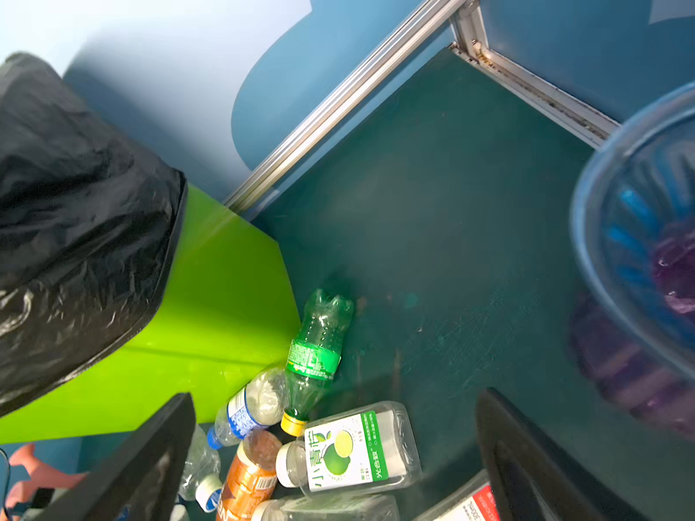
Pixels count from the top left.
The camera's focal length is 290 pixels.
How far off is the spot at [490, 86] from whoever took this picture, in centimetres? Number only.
40.0

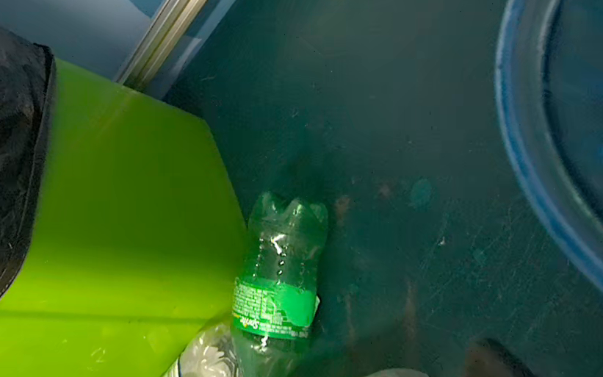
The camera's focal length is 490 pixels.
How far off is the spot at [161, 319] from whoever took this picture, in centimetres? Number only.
37.8

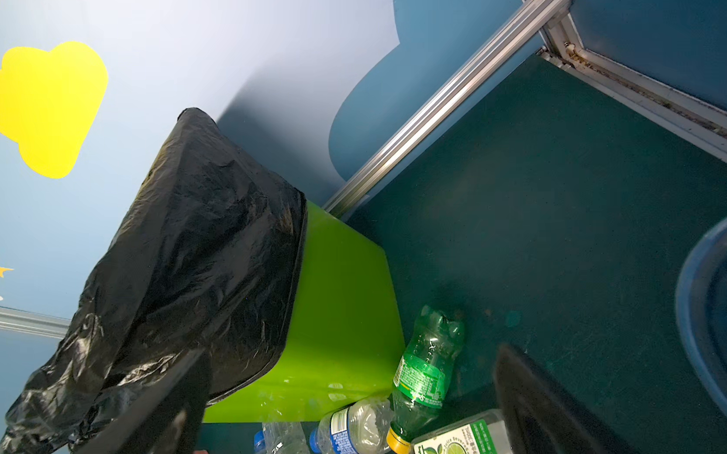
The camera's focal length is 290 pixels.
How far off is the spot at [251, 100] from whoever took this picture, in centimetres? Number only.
44.9

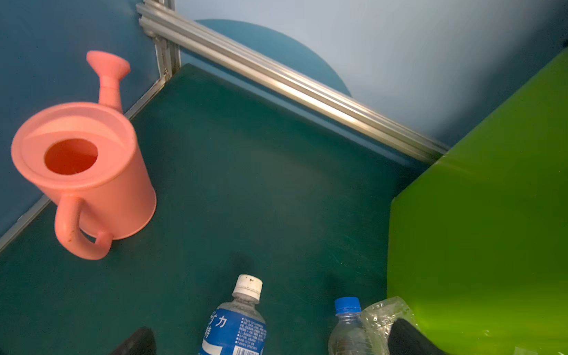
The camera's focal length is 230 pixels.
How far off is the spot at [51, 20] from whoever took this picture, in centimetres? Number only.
25.6

